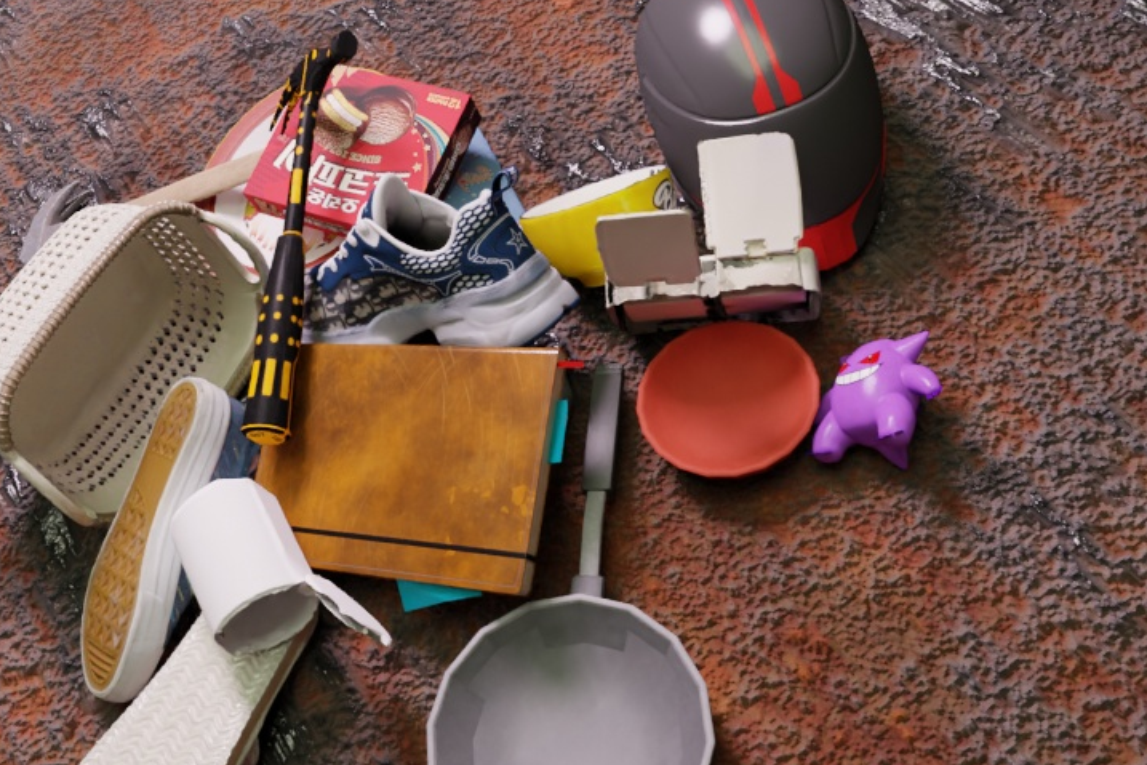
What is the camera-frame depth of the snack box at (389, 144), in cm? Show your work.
Edge pixels: (271, 136), (445, 187)
Actual size across the line of sight: about 14.7 cm
Apparent size = sqrt((445 - 271)^2 + (187 - 136)^2) = 181 px
Focal length: about 1470 px
Distance from the camera = focal length * actual size / apparent size = 1470 * 14.7 / 181 = 119.4 cm
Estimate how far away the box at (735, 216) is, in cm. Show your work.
Edge pixels: (598, 251), (814, 253)
Actual size across the line of sight: about 14.7 cm
Apparent size = sqrt((814 - 598)^2 + (253 - 251)^2) = 216 px
Distance from the camera = focal length * actual size / apparent size = 1470 * 14.7 / 216 = 100.0 cm
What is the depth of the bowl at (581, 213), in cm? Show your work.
Edge pixels: (558, 271), (665, 166)
Actual size across the line of sight: about 11.2 cm
Apparent size = sqrt((665 - 558)^2 + (271 - 166)^2) = 150 px
Distance from the camera = focal length * actual size / apparent size = 1470 * 11.2 / 150 = 109.8 cm
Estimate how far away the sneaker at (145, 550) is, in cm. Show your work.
Edge pixels: (225, 392), (96, 696)
Actual size across the line of sight: about 24.1 cm
Apparent size = sqrt((225 - 96)^2 + (696 - 392)^2) = 330 px
Distance from the camera = focal length * actual size / apparent size = 1470 * 24.1 / 330 = 107.4 cm
